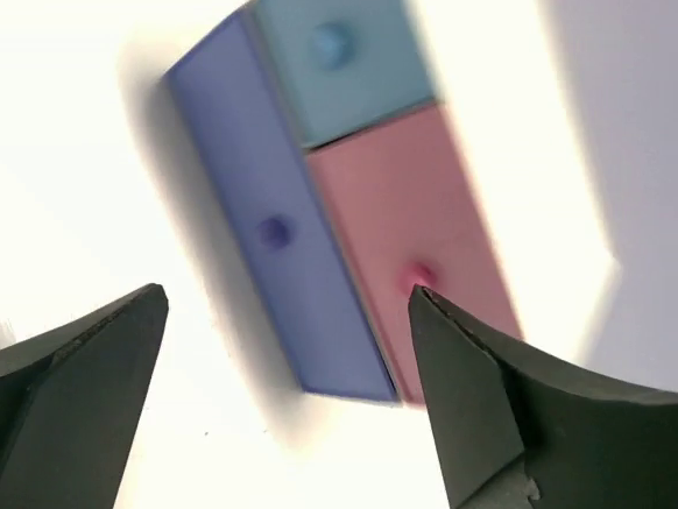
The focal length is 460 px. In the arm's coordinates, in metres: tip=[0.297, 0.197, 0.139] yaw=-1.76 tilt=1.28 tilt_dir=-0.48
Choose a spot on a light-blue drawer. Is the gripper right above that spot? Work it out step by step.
Light-blue drawer: at (332, 20)
Going straight down, the gripper lands at: (127, 322)
Offset right in the image: about 0.009 m
Offset up in the image: about 0.108 m
Image right, in the arm's axes = (cos(yaw), sin(yaw)) = (cos(-1.76), sin(-1.76)) = (-0.188, -0.982)
Image up, in the arm's axes = (-sin(yaw), cos(yaw)) = (0.982, -0.188)
Move = offset right * image right + offset up * image up = 0.009 * (-0.188, -0.982) + 0.108 * (0.982, -0.188) = (0.104, -0.029) m
Target = tip + move = (0.297, 0.197) + (0.104, -0.029) = (0.401, 0.168) m
Length of the move = sqrt(0.104^2 + (-0.029)^2) = 0.108 m
Lined up (within 0.02 m)? 0.108 >= 0.02, so no
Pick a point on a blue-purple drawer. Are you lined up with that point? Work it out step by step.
Blue-purple drawer: at (224, 93)
Going straight down, the gripper lands at: (127, 322)
Offset right in the image: about 0.015 m
Offset up in the image: about 0.118 m
Image right, in the arm's axes = (cos(yaw), sin(yaw)) = (cos(-1.76), sin(-1.76)) = (-0.188, -0.982)
Image up, in the arm's axes = (-sin(yaw), cos(yaw)) = (0.982, -0.188)
Move = offset right * image right + offset up * image up = 0.015 * (-0.188, -0.982) + 0.118 * (0.982, -0.188) = (0.113, -0.037) m
Target = tip + move = (0.297, 0.197) + (0.113, -0.037) = (0.410, 0.160) m
Length of the move = sqrt(0.113^2 + (-0.037)^2) = 0.119 m
Lined up (within 0.02 m)? 0.119 >= 0.02, so no
